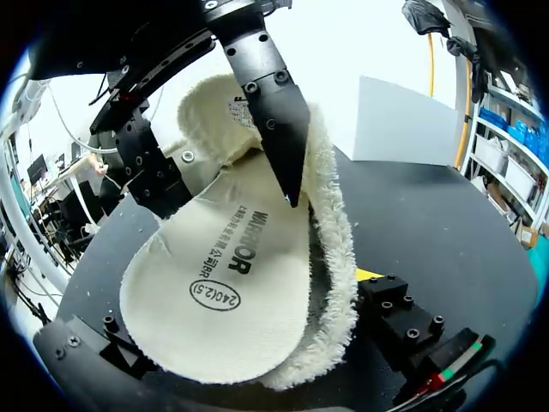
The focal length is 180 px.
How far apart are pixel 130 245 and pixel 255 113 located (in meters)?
0.171

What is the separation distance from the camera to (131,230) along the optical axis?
0.154 meters

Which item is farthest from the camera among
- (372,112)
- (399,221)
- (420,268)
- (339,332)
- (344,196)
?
(372,112)

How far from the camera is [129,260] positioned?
121 mm

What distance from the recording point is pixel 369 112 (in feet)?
0.731

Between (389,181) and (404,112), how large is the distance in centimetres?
13.3

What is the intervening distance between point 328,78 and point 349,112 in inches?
4.66

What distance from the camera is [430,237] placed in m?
0.129

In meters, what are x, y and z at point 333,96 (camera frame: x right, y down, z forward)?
(0.111, -0.208, 0.294)

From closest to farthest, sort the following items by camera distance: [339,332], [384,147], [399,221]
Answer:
[339,332], [399,221], [384,147]

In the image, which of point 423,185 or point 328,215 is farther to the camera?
point 423,185

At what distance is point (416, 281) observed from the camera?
0.097m

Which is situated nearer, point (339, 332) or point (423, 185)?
point (339, 332)

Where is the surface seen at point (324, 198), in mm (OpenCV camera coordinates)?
(22, -3, 81)

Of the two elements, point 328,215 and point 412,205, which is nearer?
point 328,215

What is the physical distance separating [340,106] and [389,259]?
0.270 meters

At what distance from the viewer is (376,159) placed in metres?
0.271

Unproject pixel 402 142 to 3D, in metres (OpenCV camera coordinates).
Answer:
(0.226, -0.109, 0.251)

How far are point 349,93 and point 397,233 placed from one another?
0.719 feet

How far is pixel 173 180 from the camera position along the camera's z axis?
99 millimetres

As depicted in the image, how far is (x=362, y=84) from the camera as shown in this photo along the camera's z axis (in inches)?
7.72

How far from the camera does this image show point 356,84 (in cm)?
20.3

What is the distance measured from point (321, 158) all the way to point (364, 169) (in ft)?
0.654
